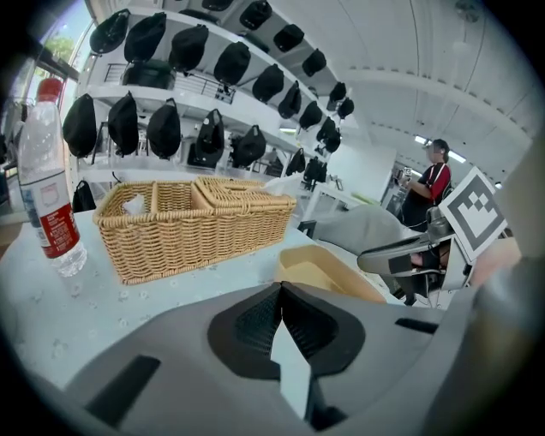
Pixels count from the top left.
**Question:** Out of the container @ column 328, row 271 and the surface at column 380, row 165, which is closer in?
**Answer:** the container @ column 328, row 271

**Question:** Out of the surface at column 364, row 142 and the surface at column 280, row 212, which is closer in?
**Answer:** the surface at column 280, row 212

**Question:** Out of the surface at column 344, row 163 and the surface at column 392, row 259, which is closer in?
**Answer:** the surface at column 392, row 259

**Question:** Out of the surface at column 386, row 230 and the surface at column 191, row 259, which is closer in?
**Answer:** the surface at column 191, row 259

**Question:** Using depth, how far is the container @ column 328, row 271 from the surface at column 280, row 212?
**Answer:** around 143 mm

